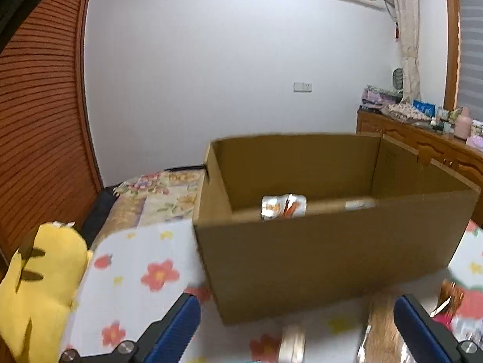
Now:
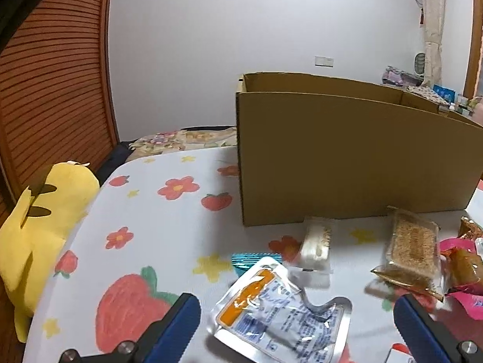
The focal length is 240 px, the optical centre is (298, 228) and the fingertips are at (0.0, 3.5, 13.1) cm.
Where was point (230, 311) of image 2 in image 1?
out of view
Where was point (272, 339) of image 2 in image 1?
out of view
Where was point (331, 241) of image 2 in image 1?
[306, 341]
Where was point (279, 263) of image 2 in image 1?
out of view
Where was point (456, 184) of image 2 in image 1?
[437, 245]
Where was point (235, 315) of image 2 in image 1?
out of view
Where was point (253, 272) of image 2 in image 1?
out of view
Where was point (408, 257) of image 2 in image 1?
[381, 350]
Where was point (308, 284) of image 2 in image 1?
out of view
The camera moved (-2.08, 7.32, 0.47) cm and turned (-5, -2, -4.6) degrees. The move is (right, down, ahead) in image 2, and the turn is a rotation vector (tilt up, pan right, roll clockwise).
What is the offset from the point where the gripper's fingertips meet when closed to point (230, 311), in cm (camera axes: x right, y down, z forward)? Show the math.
Same point in image 1: out of view, so can't triangulate
Depth by eye ≈ 13.4 cm
Right of the camera ≈ -4.1 cm
Down from the camera ≈ 5.0 cm
From the fingertips = (right, down, depth) - fingertips = (-4.1, 5.0, 13.4) - (0.0, 3.5, 13.1) = (-4.1, 1.5, 0.3) cm
Is that point where the fingertips would close? maybe
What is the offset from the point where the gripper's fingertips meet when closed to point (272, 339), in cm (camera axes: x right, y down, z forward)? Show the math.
Same point in image 1: out of view, so can't triangulate
Depth by eye ≈ 13.0 cm
Right of the camera ≈ -1.5 cm
Down from the camera ≈ 6.6 cm
From the fingertips = (right, down, depth) - fingertips = (-1.5, 6.6, 13.0) - (0.0, 3.5, 13.1) = (-1.5, 3.1, -0.1) cm
Is that point where the fingertips would close? no
